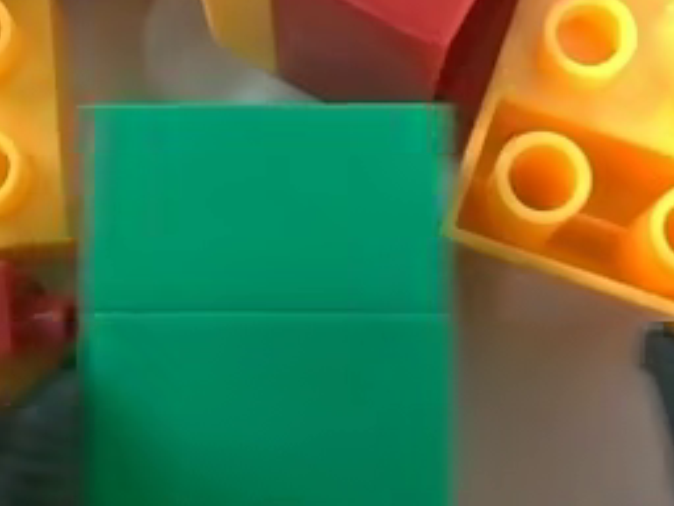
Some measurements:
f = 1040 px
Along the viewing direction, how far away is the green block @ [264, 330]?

Its depth is about 9.3 cm.

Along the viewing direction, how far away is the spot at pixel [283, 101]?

Its depth is about 12.6 cm.

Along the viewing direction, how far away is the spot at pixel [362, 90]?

Its depth is about 11.3 cm.

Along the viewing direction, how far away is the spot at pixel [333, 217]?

Its depth is about 9.5 cm.

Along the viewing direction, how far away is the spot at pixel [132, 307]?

Its depth is about 9.3 cm.

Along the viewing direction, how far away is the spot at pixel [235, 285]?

Its depth is about 9.4 cm.

